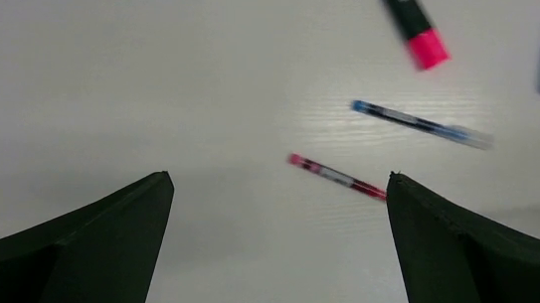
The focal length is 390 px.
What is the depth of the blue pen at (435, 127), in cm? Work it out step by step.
True span ≈ 14.4 cm
Edge pixels: (352, 103), (491, 143)
Apparent span = √((491 − 352)² + (143 − 103)²) = 145 px
Distance from the camera = focal length × true span / apparent span = 390 × 14.4 / 145 = 38.7 cm
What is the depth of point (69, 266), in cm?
8.3
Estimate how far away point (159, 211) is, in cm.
13.9
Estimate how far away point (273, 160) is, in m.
0.354
